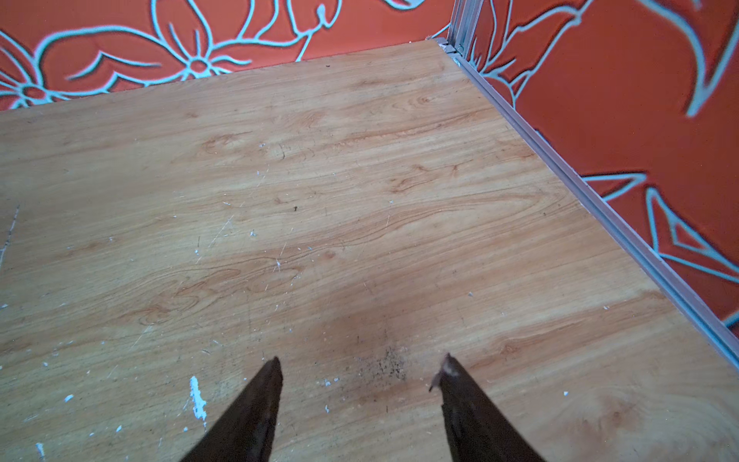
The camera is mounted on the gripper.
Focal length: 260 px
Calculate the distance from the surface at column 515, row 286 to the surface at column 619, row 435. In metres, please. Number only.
0.101
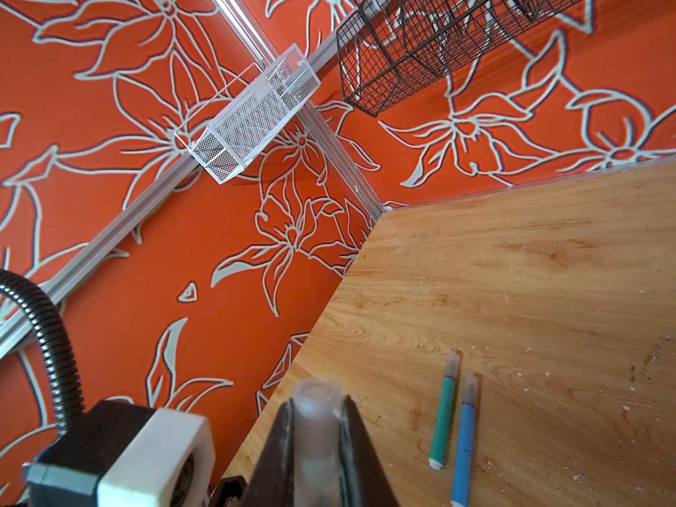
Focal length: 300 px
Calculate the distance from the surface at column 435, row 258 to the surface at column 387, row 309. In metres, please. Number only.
0.131
